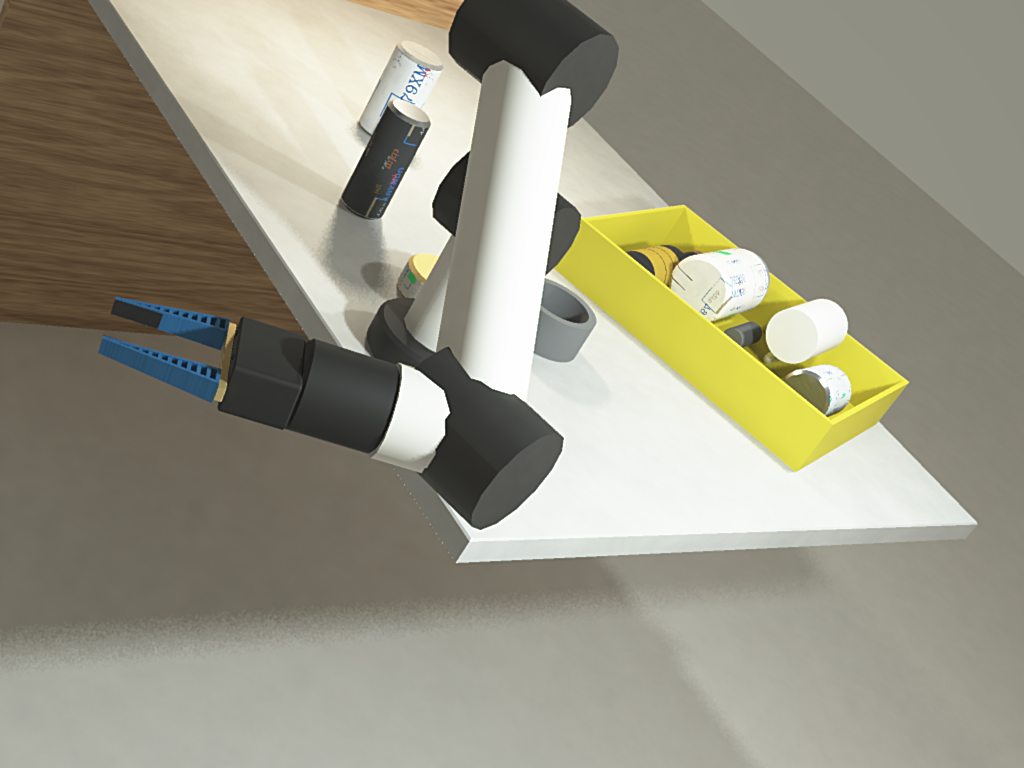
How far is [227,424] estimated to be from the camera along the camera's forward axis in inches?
93.67

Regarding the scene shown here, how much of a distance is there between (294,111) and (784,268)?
3062 millimetres

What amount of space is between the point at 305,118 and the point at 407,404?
0.84m

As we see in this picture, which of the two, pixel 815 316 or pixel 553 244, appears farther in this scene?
pixel 815 316

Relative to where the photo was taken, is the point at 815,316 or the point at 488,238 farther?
the point at 815,316

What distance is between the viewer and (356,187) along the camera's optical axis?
1.59 meters

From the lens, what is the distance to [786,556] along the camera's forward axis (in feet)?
9.84

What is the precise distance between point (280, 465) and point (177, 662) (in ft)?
1.74

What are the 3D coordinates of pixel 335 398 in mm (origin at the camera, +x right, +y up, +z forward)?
(-126, -10, 1004)

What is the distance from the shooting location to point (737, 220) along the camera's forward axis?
15.604ft

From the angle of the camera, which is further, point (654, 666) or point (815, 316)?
point (654, 666)

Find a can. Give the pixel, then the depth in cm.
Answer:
[385, 159], 156.8 cm

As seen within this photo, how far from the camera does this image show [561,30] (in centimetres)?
110.9

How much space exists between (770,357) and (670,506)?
468 mm

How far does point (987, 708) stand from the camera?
2.90 metres

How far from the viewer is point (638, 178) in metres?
2.24

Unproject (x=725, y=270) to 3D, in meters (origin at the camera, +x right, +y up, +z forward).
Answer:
(0.271, 0.144, 1.779)

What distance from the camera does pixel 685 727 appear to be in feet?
7.67
